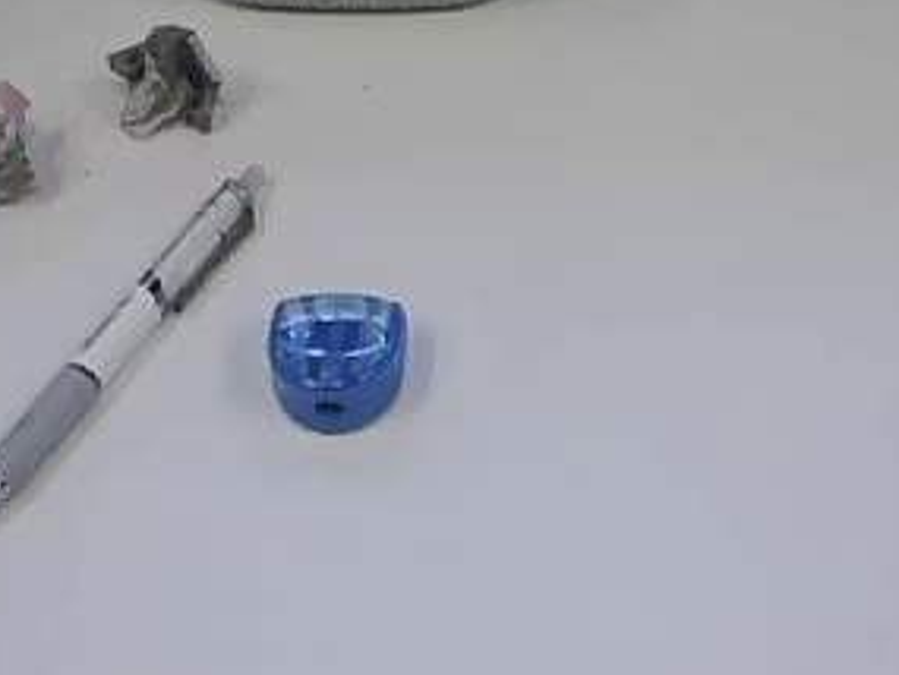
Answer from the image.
Q: How much jaw opening does the blue sharpener require?
A: 3.6 cm.
